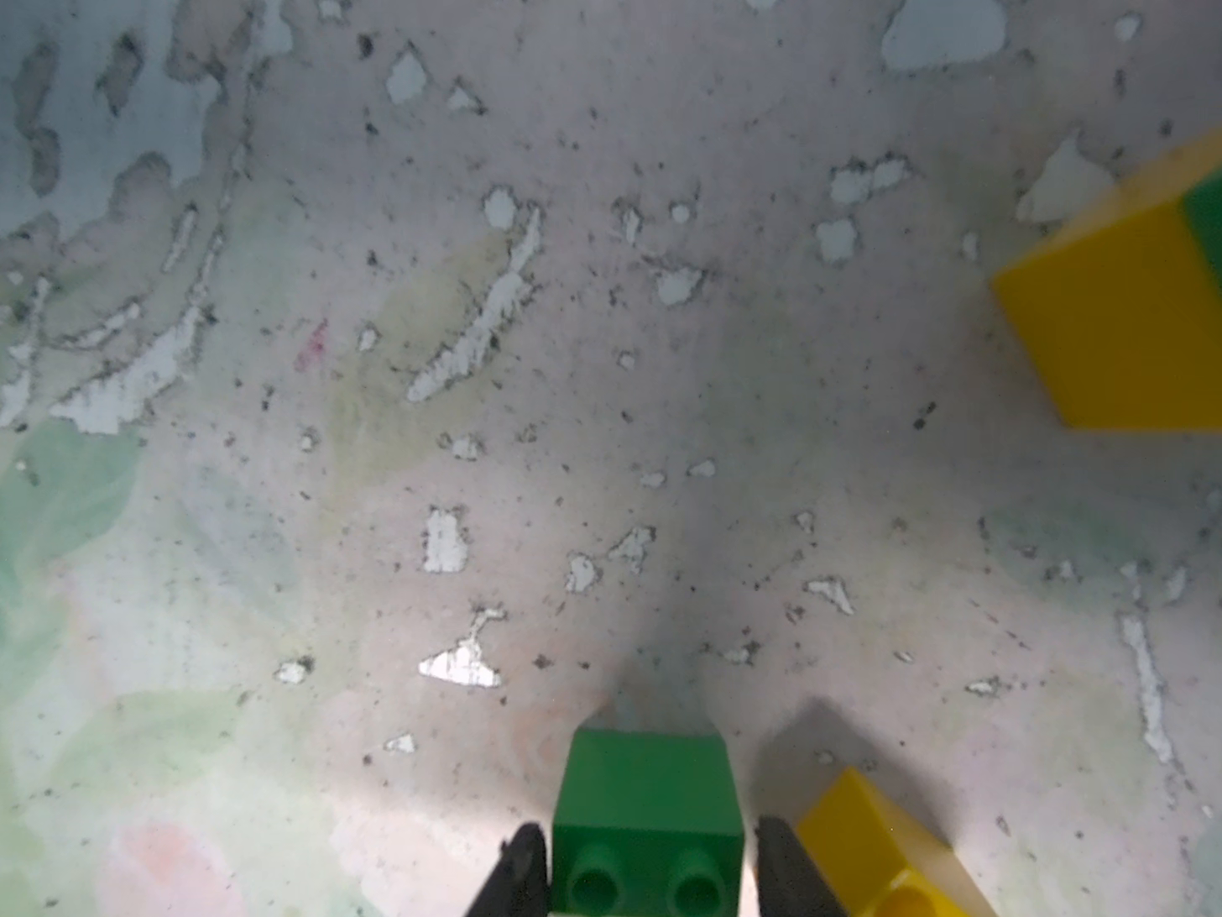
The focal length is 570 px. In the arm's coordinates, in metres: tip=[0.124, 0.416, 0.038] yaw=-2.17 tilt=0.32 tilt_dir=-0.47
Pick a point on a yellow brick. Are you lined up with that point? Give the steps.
Yellow brick: at (916, 891)
Spot straight below the gripper: (643, 846)
Error right in the picture: about 0.045 m
Error up in the picture: about -0.006 m
Picture right, in the arm's axes = (cos(yaw), sin(yaw)) = (cos(-2.17), sin(-2.17)) = (-0.564, -0.826)
Picture up, in the arm's axes = (-sin(yaw), cos(yaw)) = (0.826, -0.564)
Move = error right * picture right + error up * picture up = 0.045 * (-0.564, -0.826) + (-0.006) * (0.826, -0.564) = (-0.030, -0.034) m
New position = tip + move = (0.124, 0.416) + (-0.030, -0.034) = (0.094, 0.382) m
Length of the move = sqrt((-0.030)^2 + (-0.034)^2) = 0.045 m
Lined up (within 0.02 m)? 0.045 >= 0.02, so no
